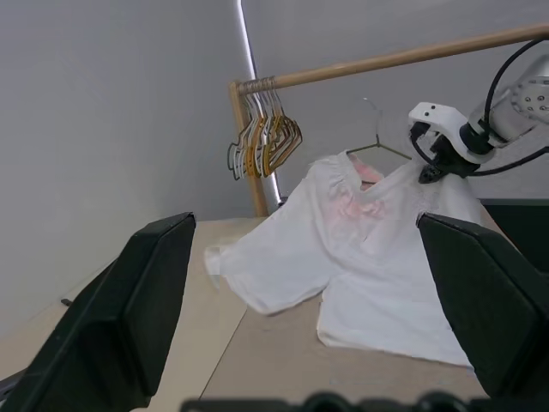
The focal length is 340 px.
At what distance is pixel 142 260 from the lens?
0.070m

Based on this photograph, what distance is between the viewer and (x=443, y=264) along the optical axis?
0.091 m

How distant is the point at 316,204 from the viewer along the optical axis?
55.9cm

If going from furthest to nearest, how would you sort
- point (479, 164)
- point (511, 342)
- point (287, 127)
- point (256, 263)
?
point (287, 127), point (256, 263), point (479, 164), point (511, 342)

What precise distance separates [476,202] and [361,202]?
15.9 centimetres

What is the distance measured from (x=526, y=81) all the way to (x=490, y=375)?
0.402 m

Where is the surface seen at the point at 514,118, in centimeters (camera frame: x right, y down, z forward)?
(27.7, -10.3, 38.5)

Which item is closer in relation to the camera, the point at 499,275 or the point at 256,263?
the point at 499,275

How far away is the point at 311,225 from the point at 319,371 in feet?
0.840

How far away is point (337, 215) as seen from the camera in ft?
1.813

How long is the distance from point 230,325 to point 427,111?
38.9 centimetres

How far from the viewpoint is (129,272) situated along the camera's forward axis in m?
0.067

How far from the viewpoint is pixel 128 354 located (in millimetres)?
64

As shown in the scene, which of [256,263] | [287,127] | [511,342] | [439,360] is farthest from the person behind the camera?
[287,127]

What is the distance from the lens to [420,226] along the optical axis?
10.6cm

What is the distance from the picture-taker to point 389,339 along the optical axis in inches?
14.77

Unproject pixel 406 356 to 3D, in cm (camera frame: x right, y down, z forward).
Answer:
(13.7, 15.7, 34.7)

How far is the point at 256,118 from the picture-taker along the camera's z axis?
768mm

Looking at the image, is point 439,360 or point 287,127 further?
point 287,127

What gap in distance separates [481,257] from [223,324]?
0.430m

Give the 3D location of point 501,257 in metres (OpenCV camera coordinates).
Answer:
(0.048, 0.011, 0.071)

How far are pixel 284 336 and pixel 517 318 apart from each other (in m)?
0.378
